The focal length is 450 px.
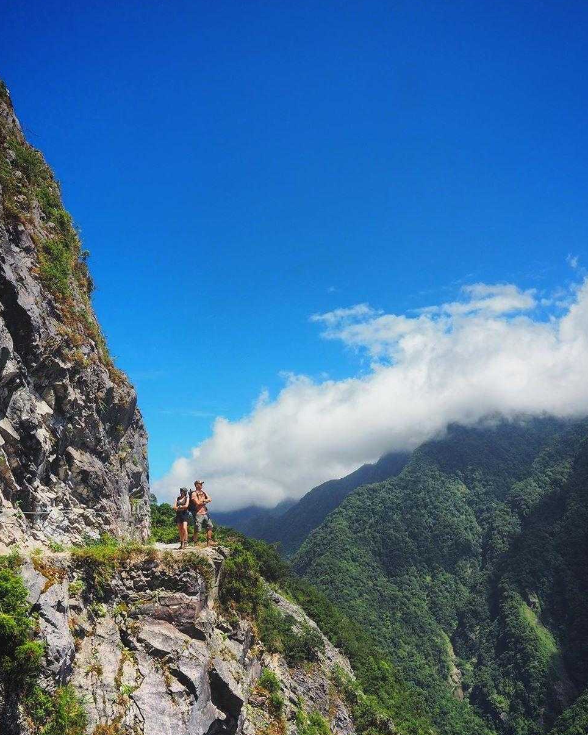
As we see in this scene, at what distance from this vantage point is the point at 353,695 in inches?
1606

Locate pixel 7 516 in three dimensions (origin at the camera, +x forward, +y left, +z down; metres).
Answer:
(13.69, 8.81, 4.59)

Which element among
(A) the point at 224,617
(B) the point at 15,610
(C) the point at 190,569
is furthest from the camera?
(A) the point at 224,617

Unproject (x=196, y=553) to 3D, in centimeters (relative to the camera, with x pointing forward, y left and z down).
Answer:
(1499, 329, 630)

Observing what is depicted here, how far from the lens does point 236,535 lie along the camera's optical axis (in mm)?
54420

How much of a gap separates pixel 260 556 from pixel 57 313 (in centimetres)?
4337

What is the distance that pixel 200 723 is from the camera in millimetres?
12673

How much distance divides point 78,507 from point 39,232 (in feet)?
41.1

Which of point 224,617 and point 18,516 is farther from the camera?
point 224,617

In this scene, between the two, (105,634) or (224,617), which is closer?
(105,634)

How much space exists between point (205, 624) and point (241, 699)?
2.95 m

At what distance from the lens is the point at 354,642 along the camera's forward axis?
5713 cm

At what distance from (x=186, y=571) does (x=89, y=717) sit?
4.57 meters

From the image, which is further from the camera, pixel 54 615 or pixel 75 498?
pixel 75 498

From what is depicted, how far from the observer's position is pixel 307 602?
59.3 meters

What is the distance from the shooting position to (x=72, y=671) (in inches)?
418

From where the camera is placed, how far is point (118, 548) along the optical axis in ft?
45.3

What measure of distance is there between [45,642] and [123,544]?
6014 mm

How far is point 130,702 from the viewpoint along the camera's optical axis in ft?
37.2

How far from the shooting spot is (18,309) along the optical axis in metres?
16.3

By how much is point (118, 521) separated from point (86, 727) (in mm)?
12679

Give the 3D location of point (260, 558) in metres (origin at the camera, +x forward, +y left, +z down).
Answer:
(53.70, 4.11, 23.19)

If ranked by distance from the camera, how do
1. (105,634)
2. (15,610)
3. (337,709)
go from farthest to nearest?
(337,709) > (105,634) > (15,610)
